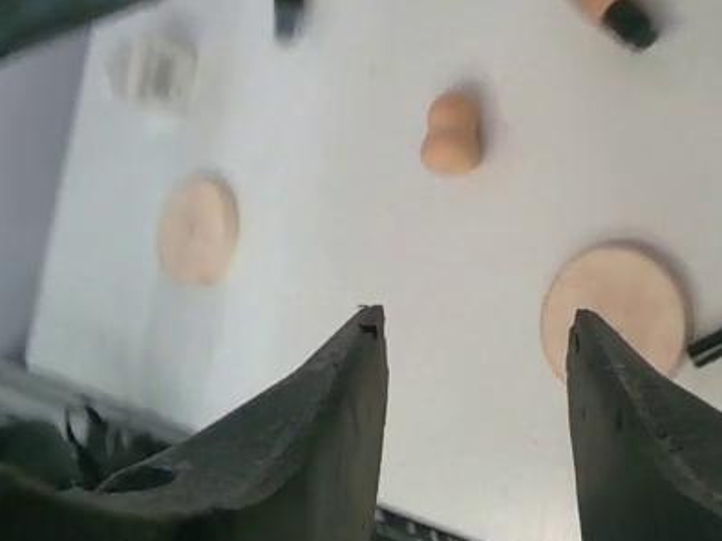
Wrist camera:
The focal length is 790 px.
The range from the camera to the point at x=386, y=4 is 584 mm.
The range from the camera to the point at x=401, y=344 is 540 mm.
The range from the camera to the point at x=675, y=256 is 416 mm.
The range from the camera to the point at x=132, y=167 is 776 mm.
The range from the camera to the point at x=101, y=183 is 810 mm.
The range from the camera to the point at x=145, y=307 is 738 mm.
